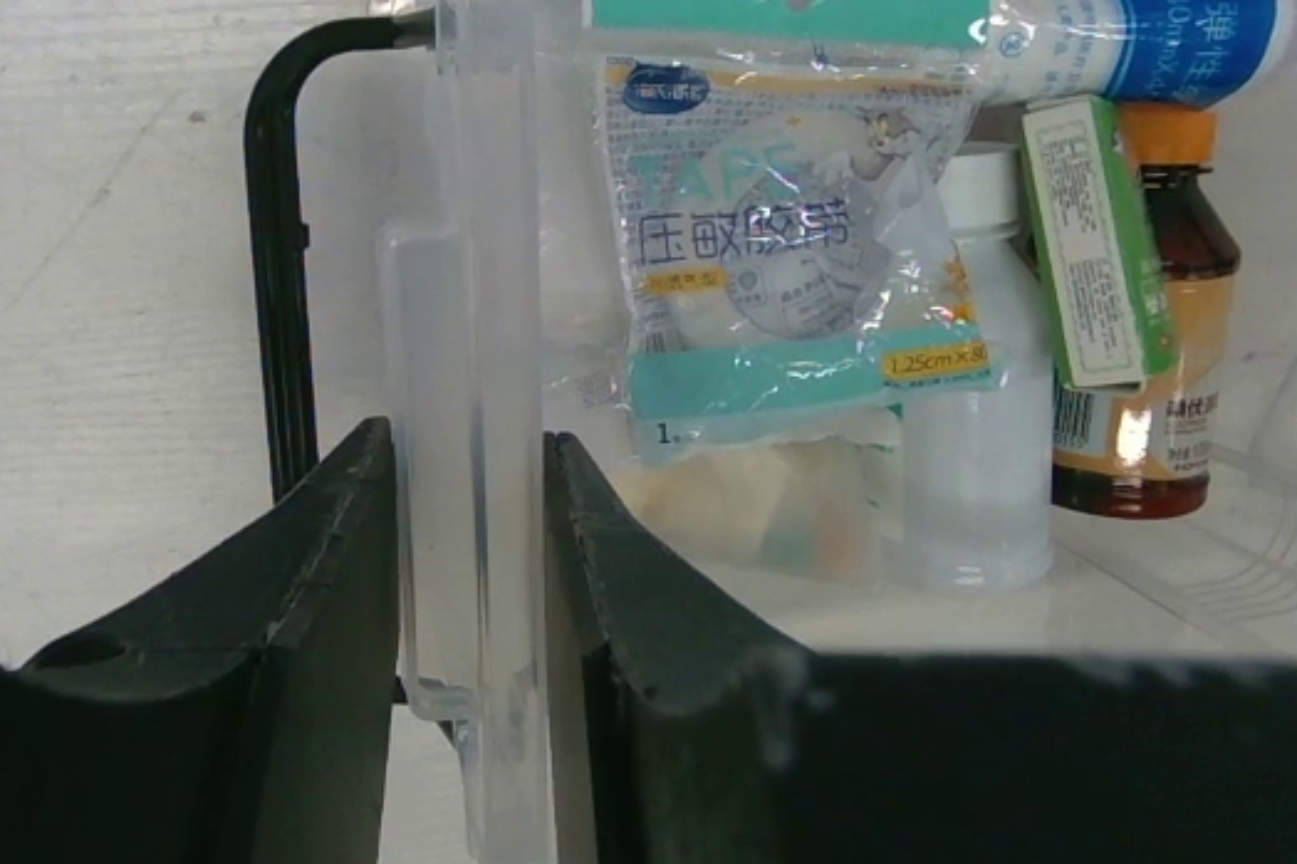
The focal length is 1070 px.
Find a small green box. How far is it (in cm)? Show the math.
Location: (1095, 238)
Edges: (1070, 102), (1123, 391)
Span in the image = sqrt((1123 - 1070)**2 + (391 - 102)**2) = 294 px
True span ~ 5.9 cm
Distance from the camera = focal length * true span / span in the image = 1070 * 5.9 / 294 = 21.5 cm
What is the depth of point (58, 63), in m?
0.23
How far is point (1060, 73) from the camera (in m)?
0.21
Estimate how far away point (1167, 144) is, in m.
0.23
